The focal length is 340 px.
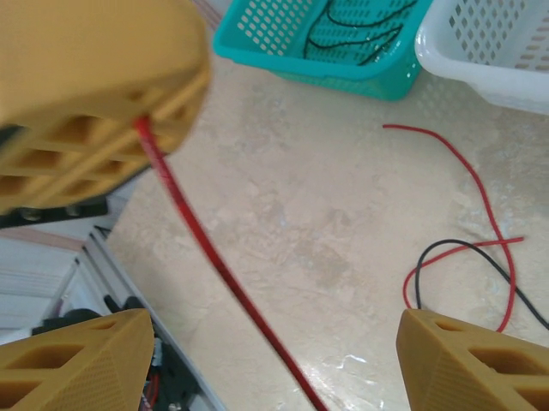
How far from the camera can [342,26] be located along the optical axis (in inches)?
17.64

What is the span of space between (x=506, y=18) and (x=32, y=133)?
0.381m

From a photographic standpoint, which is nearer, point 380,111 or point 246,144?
point 380,111

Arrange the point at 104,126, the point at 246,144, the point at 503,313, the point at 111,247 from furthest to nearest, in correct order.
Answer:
the point at 111,247 → the point at 246,144 → the point at 503,313 → the point at 104,126

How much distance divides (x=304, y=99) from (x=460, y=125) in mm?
200

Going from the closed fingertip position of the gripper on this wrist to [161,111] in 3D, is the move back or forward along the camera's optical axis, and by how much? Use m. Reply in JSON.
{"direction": "back", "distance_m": 0.020}

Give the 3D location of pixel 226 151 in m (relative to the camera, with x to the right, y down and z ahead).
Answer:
(-0.069, -0.078, 0.510)

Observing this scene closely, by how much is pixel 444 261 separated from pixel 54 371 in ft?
1.005

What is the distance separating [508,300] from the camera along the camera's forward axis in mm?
264

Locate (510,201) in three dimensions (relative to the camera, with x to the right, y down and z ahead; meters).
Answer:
(0.202, -0.002, 0.284)

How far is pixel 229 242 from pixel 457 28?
1.105 ft

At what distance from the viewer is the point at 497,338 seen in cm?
7.4

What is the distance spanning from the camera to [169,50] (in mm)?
64

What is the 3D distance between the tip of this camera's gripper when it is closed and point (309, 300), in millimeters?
279

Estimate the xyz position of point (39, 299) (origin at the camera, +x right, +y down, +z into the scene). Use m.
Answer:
(-0.457, 0.188, 0.656)

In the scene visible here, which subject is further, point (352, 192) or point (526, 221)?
point (352, 192)

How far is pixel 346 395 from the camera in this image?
0.311 metres

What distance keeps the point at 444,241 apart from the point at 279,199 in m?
0.195

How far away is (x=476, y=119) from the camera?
1.049 feet

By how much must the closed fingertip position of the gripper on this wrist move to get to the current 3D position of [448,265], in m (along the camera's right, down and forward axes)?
(0.154, 0.021, 0.202)

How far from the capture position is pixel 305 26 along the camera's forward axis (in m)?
0.485

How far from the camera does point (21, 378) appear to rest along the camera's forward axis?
2.38 inches

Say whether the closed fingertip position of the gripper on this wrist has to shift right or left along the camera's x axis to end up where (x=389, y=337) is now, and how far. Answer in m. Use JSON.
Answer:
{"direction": "right", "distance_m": 0.106}

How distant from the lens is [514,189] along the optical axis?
11.22 inches

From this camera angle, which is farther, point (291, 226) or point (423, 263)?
point (291, 226)

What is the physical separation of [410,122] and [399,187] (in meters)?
0.073

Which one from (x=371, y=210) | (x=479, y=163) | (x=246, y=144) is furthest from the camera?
(x=246, y=144)
